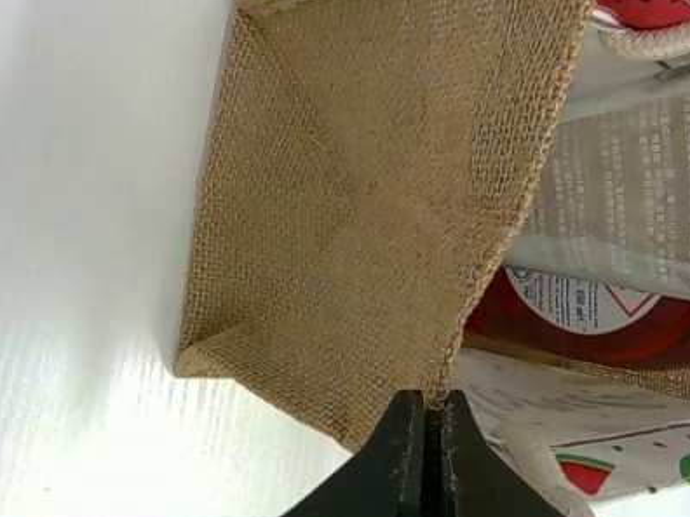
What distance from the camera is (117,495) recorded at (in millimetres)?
240

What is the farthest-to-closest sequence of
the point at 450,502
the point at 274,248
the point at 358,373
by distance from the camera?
the point at 274,248 → the point at 358,373 → the point at 450,502

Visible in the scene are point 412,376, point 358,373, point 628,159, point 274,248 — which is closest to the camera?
point 412,376

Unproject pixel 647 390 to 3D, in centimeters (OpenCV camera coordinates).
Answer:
(12.3, 5.3, 26.1)

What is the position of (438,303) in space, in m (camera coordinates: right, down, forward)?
(0.020, 0.010, 0.147)

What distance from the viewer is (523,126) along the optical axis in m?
0.136

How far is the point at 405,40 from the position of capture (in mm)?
181

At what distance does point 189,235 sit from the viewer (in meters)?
0.251

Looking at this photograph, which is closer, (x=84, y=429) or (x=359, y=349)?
(x=359, y=349)

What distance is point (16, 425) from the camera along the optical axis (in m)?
0.223

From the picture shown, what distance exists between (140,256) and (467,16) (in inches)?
5.48

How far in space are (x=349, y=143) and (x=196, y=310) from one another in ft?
0.276

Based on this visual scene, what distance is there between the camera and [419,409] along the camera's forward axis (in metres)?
0.132

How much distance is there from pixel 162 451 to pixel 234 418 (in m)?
0.029

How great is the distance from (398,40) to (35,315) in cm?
14.0

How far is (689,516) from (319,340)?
0.416m

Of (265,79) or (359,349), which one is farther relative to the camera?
(265,79)

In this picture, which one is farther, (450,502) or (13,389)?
(13,389)

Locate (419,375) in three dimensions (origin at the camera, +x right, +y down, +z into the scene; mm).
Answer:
(16, 25, 145)

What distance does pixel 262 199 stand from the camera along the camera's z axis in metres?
0.238

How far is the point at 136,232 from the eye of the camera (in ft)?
0.790

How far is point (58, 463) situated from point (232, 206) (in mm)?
103

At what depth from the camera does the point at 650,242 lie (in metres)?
0.213
